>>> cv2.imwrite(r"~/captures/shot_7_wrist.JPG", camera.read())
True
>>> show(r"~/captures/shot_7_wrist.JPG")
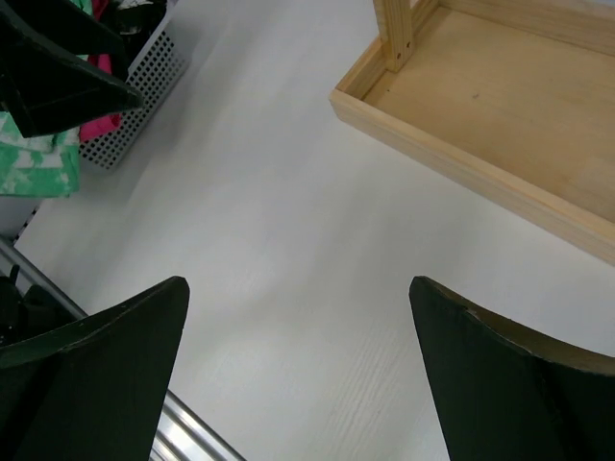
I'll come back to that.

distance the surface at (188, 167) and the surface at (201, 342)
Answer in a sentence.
From the surface at (188, 167) to the surface at (201, 342) it is 28.5 centimeters.

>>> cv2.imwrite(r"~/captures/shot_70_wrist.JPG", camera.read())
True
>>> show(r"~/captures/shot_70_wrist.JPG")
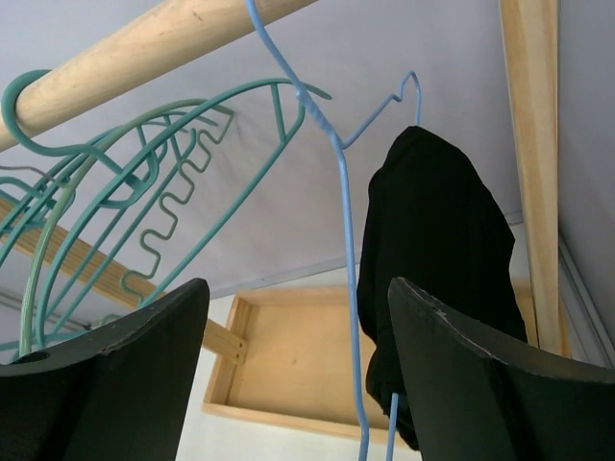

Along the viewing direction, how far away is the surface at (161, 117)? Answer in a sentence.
The distance from the camera to the surface at (161, 117) comes out to 47.1 centimeters.

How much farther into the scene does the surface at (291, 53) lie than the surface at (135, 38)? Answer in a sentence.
From the viewpoint, the surface at (291, 53) is farther than the surface at (135, 38) by approximately 25.1 centimeters.

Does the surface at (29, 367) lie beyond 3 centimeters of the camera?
Yes.

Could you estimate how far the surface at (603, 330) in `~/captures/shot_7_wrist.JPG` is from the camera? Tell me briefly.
The surface at (603, 330) in `~/captures/shot_7_wrist.JPG` sits 35.5 centimeters from the camera.

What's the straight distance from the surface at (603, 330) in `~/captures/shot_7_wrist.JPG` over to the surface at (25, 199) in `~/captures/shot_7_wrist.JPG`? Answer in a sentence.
As the crow flies, the surface at (603, 330) in `~/captures/shot_7_wrist.JPG` to the surface at (25, 199) in `~/captures/shot_7_wrist.JPG` is 94.6 centimeters.

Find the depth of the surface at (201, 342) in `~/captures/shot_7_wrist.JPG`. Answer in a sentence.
The image puts the surface at (201, 342) in `~/captures/shot_7_wrist.JPG` at a depth of 50.4 centimeters.

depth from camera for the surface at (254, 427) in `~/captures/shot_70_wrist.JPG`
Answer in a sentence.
The camera sees the surface at (254, 427) in `~/captures/shot_70_wrist.JPG` at a depth of 65.8 centimeters.

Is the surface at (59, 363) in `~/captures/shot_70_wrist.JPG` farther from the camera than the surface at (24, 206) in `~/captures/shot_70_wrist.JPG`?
No.

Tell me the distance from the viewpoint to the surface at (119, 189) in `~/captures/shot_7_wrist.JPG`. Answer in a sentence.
The distance from the camera to the surface at (119, 189) in `~/captures/shot_7_wrist.JPG` is 66.3 centimeters.

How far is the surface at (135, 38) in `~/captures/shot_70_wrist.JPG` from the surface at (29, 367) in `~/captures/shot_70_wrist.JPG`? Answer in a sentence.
Measured point to point, the surface at (135, 38) in `~/captures/shot_70_wrist.JPG` and the surface at (29, 367) in `~/captures/shot_70_wrist.JPG` are 17.5 centimeters apart.

